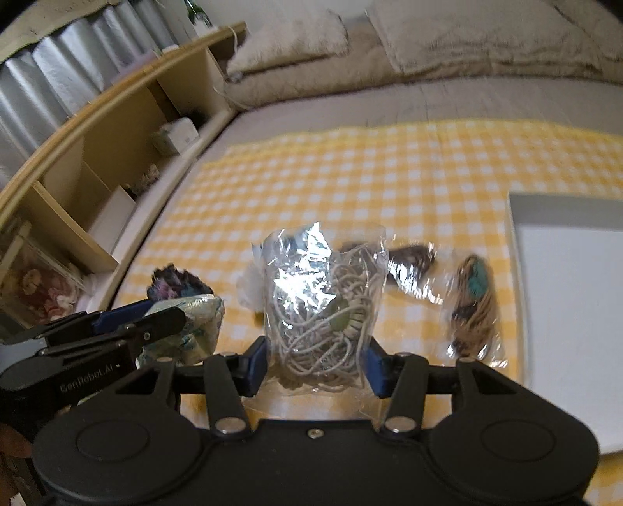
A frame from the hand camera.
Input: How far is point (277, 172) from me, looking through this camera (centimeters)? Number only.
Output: 52.6
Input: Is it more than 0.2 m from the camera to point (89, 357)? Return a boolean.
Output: false
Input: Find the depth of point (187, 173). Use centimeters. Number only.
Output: 65.3
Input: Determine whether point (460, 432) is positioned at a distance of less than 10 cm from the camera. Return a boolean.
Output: true
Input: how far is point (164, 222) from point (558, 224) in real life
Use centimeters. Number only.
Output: 68.7
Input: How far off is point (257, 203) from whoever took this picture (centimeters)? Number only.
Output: 48.6
